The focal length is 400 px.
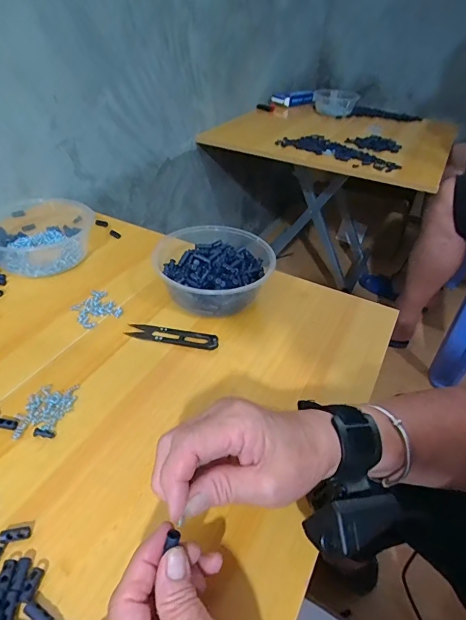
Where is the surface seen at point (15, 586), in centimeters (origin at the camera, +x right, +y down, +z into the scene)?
(-13.2, 16.8, 24.2)

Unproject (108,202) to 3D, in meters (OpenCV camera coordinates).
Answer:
(-0.237, -0.204, 0.756)

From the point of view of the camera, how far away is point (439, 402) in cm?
31.8

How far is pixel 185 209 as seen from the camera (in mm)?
973

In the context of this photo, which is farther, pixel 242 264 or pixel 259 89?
pixel 259 89

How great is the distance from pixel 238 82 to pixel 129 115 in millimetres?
356

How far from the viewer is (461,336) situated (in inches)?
36.34

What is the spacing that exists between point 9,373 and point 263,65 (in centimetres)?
94.0

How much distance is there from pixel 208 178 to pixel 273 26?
36.1 cm

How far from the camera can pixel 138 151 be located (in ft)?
2.534

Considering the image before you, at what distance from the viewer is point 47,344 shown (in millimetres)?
408

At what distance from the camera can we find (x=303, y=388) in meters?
0.382

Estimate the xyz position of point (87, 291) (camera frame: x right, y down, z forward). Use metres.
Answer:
(-0.172, -0.021, 0.472)

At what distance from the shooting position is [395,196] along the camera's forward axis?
1.059m

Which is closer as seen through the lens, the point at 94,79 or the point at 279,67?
the point at 94,79

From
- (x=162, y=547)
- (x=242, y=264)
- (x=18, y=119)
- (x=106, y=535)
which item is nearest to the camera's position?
(x=162, y=547)

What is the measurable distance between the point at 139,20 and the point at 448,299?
1.054 metres

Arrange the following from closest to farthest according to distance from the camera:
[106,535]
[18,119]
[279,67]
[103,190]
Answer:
[106,535], [18,119], [103,190], [279,67]

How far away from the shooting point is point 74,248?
1.731 feet

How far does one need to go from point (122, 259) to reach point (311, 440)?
1.250 feet

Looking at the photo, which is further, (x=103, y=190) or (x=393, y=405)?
(x=103, y=190)

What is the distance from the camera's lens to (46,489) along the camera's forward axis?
295 millimetres

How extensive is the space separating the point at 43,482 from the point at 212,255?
11.61 inches
